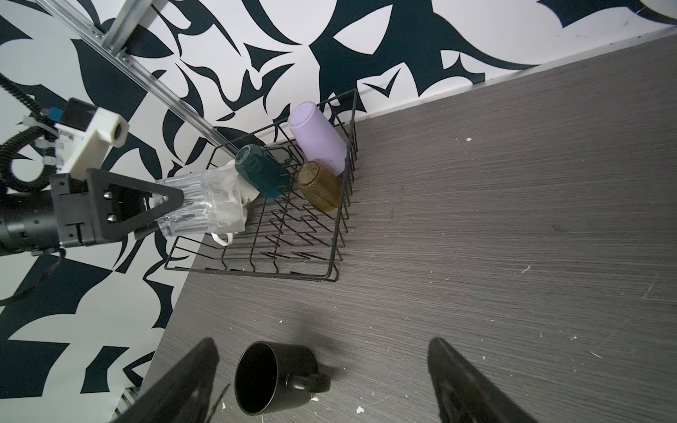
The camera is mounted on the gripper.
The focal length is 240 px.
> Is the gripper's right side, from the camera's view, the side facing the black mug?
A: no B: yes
A
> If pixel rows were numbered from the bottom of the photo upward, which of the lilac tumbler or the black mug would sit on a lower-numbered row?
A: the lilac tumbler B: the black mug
B
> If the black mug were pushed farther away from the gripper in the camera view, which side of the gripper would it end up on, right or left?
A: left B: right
A
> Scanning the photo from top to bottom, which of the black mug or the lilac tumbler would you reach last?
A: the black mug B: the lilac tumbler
A
